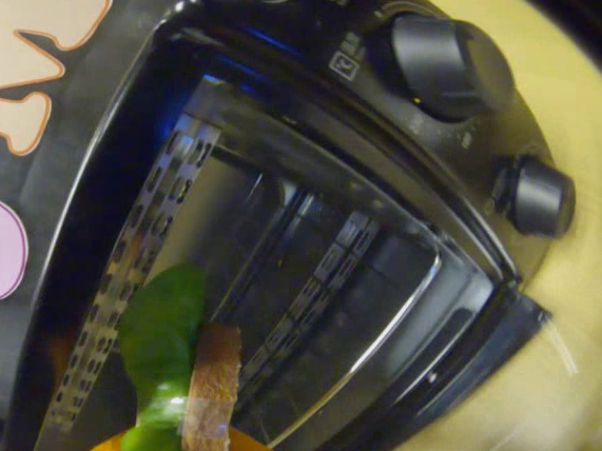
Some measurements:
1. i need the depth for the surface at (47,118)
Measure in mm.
around 411 millimetres
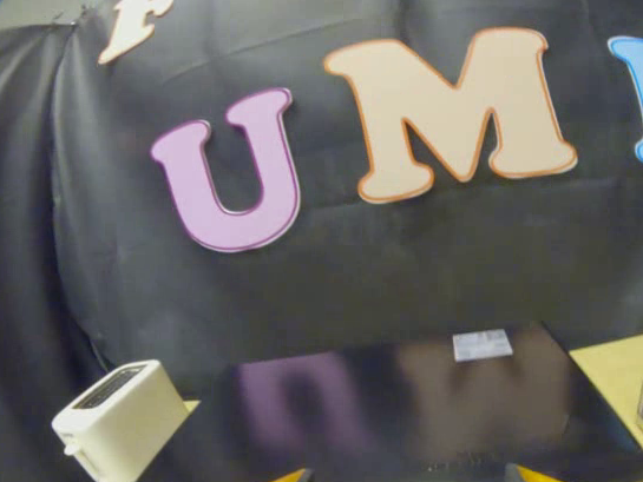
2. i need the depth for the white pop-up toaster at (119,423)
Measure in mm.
around 436 millimetres
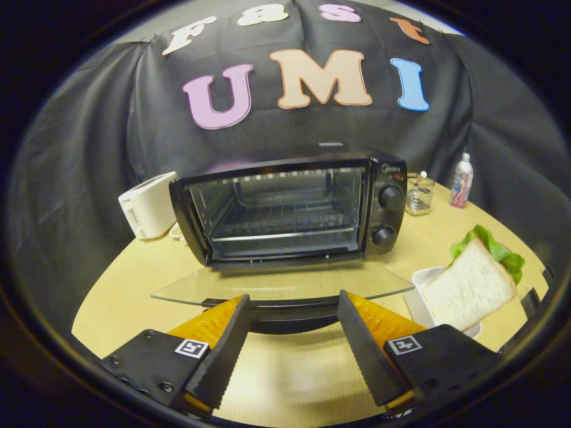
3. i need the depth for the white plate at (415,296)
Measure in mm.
around 197 millimetres
